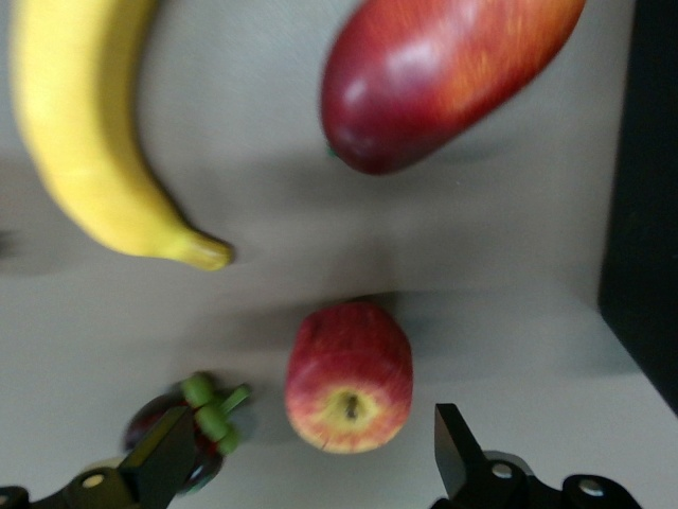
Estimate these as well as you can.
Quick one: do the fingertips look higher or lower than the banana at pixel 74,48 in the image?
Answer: The fingertips are lower in the image.
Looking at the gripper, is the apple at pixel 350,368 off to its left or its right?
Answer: I'd say right.
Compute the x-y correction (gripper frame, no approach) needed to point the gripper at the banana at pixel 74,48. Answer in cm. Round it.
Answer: The gripper should go 10 centimetres to the left and 15 centimetres up.
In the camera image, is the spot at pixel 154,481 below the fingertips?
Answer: Yes.
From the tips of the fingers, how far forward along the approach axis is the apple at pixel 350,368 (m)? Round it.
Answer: 0.03 metres along the approach axis.
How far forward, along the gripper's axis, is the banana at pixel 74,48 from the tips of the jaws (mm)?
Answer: Still 10 millimetres.
